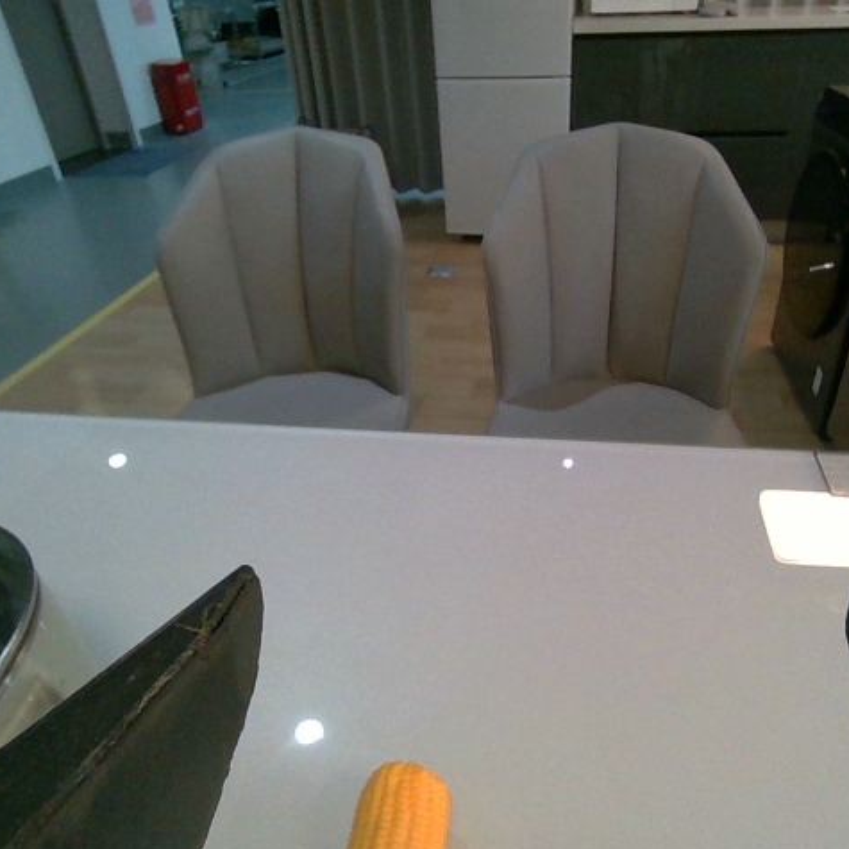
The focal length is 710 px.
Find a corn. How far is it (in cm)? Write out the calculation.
Pixel: (401, 814)
Edges: (356, 809), (451, 809)
Span in pixels = 451 - 356 = 95 px
True span ≈ 5.0 cm
Distance = focal length · true span / span in pixels = 710 · 5.0 / 95 = 37.4 cm
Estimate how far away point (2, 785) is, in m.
0.062
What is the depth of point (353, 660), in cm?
52.3
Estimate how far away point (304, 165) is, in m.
1.167
